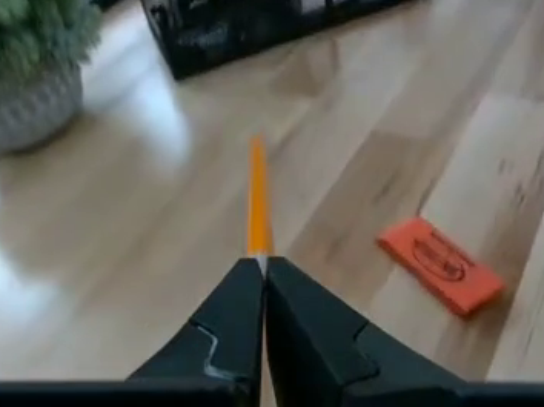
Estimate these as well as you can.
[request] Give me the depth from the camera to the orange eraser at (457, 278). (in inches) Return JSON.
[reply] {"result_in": 7.4}
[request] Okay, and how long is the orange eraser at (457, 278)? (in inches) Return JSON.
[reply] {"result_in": 1.8}
